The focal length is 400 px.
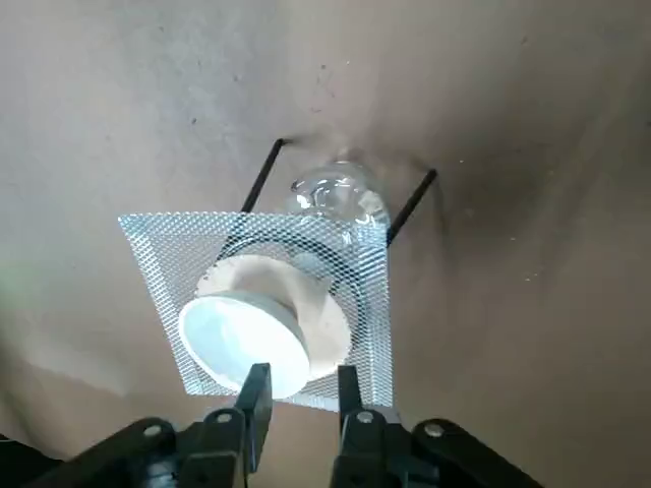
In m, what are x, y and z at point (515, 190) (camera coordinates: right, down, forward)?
(0.124, -0.036, 0.258)

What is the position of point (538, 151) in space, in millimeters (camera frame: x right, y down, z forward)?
(131, -58, 241)

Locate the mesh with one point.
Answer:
[356,295]

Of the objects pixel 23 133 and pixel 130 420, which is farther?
pixel 130 420

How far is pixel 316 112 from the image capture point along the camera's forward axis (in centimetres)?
26.6

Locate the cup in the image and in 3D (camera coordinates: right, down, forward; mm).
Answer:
(247, 342), at (-36, 44, 180)

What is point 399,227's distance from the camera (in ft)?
0.708

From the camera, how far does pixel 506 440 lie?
15.31 inches

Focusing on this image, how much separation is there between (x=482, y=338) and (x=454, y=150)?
0.164 metres

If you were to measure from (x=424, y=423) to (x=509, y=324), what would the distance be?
0.241 meters

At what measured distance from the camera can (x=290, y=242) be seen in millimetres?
174

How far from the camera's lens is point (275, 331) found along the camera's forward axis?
0.560 ft

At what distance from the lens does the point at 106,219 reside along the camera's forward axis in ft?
1.235

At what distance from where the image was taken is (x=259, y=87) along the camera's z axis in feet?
0.881

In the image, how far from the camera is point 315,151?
282mm

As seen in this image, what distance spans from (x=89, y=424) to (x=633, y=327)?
748 millimetres

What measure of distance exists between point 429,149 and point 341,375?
17.6cm

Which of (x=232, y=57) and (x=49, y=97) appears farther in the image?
(x=49, y=97)

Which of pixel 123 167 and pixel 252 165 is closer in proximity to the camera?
pixel 252 165
